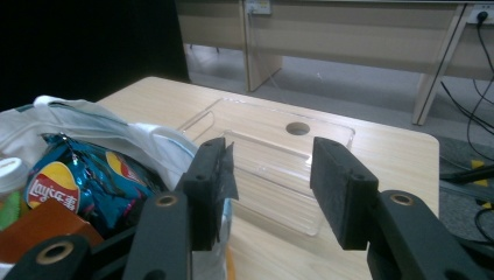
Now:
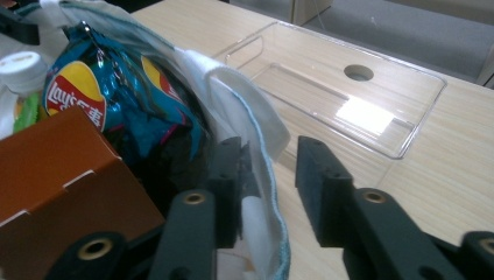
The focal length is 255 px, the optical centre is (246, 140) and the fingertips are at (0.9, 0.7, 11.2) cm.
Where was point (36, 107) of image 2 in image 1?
[18, 204]
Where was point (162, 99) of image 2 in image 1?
[122, 183]
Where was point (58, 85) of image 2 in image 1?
[39, 181]
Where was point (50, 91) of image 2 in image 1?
[32, 187]
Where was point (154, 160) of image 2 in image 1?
[119, 229]
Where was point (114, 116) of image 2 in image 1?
[86, 199]
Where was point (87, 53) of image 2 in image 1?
[64, 154]
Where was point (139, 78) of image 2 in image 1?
[104, 170]
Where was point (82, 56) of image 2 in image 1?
[59, 157]
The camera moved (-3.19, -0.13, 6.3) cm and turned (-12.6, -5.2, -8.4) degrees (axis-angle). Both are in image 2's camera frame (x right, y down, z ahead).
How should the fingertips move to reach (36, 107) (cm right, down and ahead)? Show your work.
Same point in image 1: (18, 204)
Lens distortion: small
Corrected for the turn = (18, 204) rotated by (12.6, 5.2, 8.4) degrees = (57, 115)
Parallax in x = 57 - 36 = 21 px
Pixels from centre = 57 - 246 = -189 px
Depth = (focal length * move right - pixels from centre * move ahead) / parallax = (255 * (-3.19) - (-189) * 6.3) / 21 = (-813.45 - (-1190.7)) / 21 = 377.25 / 21 = 18.0 cm
Right of the camera ≈ -15.1 cm
Down from the camera ≈ -2.3 cm
From the fingertips = (right, down, depth) - fingertips = (-15.1, -2.3, 18.0) - (0.9, 0.7, 11.2) = (-16.0, -3.0, 6.8) cm
Between the fingers? no
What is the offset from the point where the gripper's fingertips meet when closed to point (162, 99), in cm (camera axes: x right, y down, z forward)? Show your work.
Same point in image 1: (122, 183)
Lens distortion: small, but the shift is too small to rely on once the turn is undone
Depth by eye ≈ 17.4 cm
Right of the camera = (x - centre x) * depth / focal length = (162 - 246) * 17.4 / 255 = -5.7 cm
Down from the camera = (y - centre y) * depth / focal length = (99 - 140) * 17.4 / 255 = -2.8 cm
From the fingertips = (right, down, depth) - fingertips = (-5.7, -2.8, 17.4) - (0.9, 0.7, 11.2) = (-6.6, -3.5, 6.2) cm
Between the fingers? no
